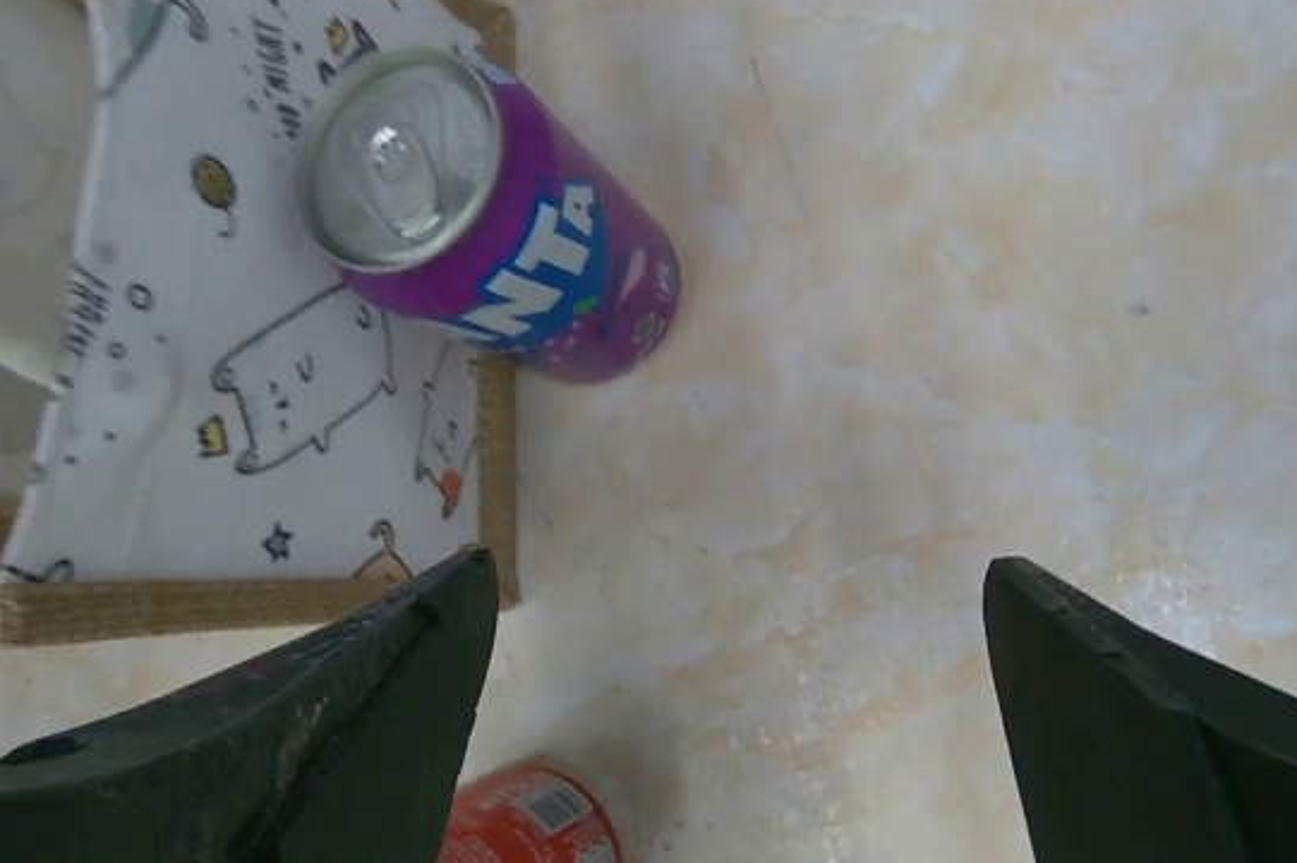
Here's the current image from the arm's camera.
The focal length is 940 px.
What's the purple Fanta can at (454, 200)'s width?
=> Around 5.9 cm across.
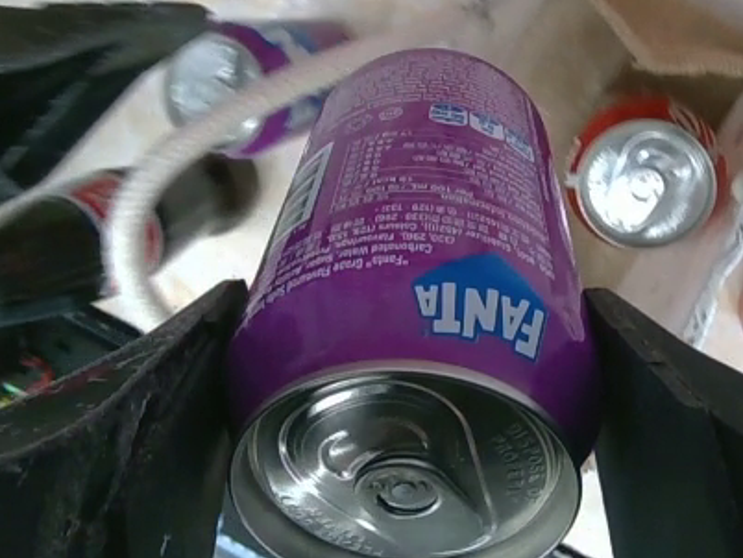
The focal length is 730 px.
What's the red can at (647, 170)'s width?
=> Around 6.2 cm across.
